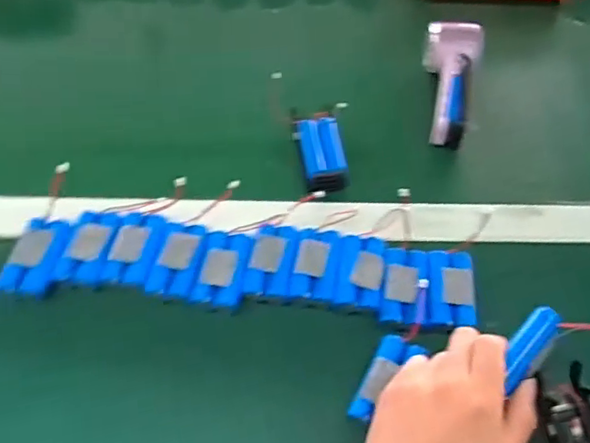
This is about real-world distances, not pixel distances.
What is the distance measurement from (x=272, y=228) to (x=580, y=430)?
0.268 metres

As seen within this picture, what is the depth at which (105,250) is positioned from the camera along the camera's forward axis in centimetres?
47.2

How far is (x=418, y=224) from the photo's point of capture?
472mm

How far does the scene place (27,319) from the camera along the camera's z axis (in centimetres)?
46.5

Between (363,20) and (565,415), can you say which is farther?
(363,20)

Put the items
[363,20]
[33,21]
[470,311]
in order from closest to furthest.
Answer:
[470,311]
[363,20]
[33,21]

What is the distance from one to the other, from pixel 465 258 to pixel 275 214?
0.537 feet

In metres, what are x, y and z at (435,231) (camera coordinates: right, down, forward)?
(0.121, 0.007, 0.472)

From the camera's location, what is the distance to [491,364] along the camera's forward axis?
34.3cm

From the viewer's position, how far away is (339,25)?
84.4cm

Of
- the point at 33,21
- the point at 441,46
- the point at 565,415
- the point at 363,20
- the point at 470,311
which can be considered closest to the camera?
the point at 565,415

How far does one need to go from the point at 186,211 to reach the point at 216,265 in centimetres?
6.0

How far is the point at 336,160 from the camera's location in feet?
1.724

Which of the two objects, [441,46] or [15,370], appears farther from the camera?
[441,46]

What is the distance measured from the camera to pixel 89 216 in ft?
1.616

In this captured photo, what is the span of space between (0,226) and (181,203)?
0.691ft

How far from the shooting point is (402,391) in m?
0.351

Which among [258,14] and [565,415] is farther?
[258,14]

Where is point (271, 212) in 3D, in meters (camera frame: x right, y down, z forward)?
(-0.017, -0.009, 0.481)

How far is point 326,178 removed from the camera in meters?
0.522

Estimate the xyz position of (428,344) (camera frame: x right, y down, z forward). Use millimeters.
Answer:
(98, 89, 411)

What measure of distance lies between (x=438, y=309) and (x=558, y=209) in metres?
0.167

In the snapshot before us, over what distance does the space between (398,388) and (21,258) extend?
12.03 inches
